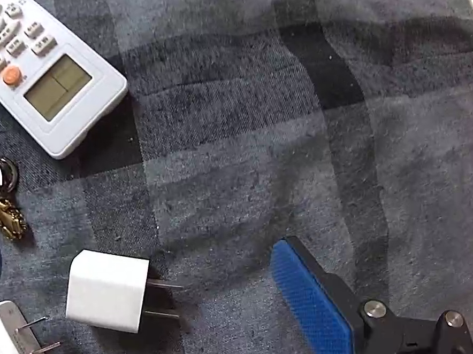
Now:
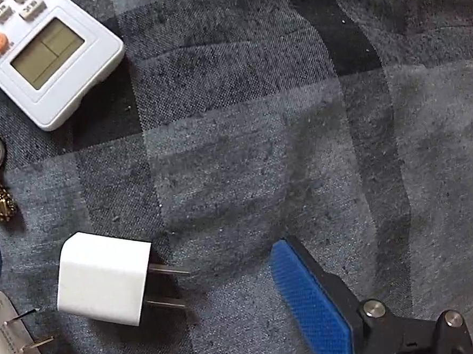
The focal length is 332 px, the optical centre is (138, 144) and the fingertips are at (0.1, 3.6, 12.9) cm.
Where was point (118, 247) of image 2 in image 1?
[120, 263]
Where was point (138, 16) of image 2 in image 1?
[140, 54]
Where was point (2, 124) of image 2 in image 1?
[15, 150]
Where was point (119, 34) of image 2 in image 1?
[123, 71]
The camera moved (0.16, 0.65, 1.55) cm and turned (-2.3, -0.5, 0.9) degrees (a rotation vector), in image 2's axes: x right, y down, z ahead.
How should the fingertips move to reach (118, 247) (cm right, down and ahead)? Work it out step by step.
In image 1: (120, 263)
Lens distortion: small
With the camera's turn undone = (120, 263) rotated by (2.3, 0.5, -0.9) degrees = (125, 248)
Disparity in x = 125 - 118 = 7 px, too small to triangulate
Estimated depth ≈ 10.7 cm
Right of the camera = (x - centre x) * depth / focal length = (118 - 138) * 10.7 / 332 = -0.6 cm
Down from the camera = (y - centre y) * depth / focal length = (247 - 144) * 10.7 / 332 = 3.3 cm
From the fingertips = (right, down, depth) - fingertips = (-0.6, 3.3, 10.7) - (0.1, 3.6, 12.9) = (-0.7, -0.3, -2.2) cm
Between the fingers? yes
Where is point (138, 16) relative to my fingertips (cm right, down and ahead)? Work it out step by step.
In image 1: (140, 54)
Lens distortion: too large to triangulate
Estimated depth ≈ 13.4 cm
Right of the camera ≈ 0.0 cm
Down from the camera ≈ -5.5 cm
From the fingertips = (right, down, depth) - fingertips = (0.0, -5.5, 13.4) - (0.1, 3.6, 12.9) = (-0.1, -9.1, 0.5) cm
Between the fingers? no
